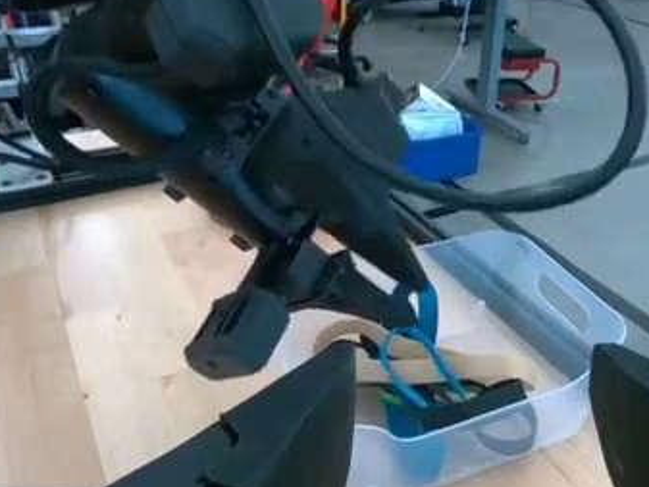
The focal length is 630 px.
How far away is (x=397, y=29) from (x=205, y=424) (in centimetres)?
432.4

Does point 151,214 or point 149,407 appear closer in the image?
point 149,407

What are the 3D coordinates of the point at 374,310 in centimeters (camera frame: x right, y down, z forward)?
(2.7, 3.5, 32.1)

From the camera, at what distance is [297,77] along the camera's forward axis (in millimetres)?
213

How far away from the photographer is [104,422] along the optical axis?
16.26 inches

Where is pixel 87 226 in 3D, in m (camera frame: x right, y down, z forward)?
(-0.222, -0.016, 0.628)

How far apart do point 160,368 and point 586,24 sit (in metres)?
5.33

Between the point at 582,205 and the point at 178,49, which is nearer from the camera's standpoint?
the point at 178,49

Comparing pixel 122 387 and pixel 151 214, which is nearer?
pixel 122 387

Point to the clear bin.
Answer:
[553, 324]

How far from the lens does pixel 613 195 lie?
7.908 ft

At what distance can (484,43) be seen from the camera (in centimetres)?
293.2

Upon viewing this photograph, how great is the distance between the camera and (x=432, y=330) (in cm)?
39.8

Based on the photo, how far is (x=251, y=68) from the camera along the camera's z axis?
225 millimetres

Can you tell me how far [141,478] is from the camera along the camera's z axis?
64 mm

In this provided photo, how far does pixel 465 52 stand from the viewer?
376.2 centimetres

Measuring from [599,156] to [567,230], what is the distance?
74.9cm

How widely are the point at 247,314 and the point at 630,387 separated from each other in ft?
0.66

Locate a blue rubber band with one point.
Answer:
(413, 364)
